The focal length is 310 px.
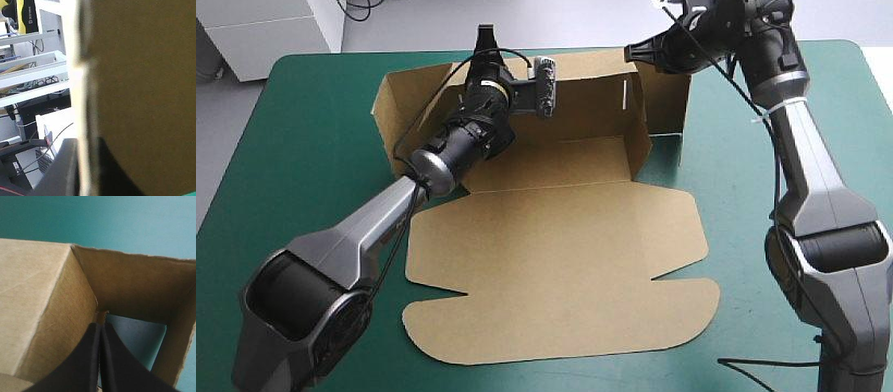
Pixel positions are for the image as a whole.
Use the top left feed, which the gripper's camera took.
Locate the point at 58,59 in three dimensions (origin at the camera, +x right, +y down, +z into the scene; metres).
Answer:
(-0.341, -0.331, 2.622)

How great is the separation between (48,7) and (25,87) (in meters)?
0.771

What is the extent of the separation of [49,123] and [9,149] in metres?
0.254

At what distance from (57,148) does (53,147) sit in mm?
42

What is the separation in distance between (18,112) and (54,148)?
0.573 metres

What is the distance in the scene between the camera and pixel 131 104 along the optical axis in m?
0.131

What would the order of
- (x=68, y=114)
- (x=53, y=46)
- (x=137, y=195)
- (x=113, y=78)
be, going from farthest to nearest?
1. (x=53, y=46)
2. (x=68, y=114)
3. (x=113, y=78)
4. (x=137, y=195)

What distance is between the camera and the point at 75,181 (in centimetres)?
8.7

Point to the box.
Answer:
[178, 70]

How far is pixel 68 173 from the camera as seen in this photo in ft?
0.295

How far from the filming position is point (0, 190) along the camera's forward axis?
147.3 centimetres

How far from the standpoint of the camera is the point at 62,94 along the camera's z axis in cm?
217.9

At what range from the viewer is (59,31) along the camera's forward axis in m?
2.760

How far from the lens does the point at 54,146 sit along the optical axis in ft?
5.324

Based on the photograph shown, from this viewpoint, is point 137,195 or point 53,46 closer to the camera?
point 137,195

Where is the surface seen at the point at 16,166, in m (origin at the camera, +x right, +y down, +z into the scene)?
(-0.428, 0.358, 1.629)

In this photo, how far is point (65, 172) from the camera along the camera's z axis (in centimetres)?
9.1

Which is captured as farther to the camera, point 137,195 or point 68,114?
point 68,114
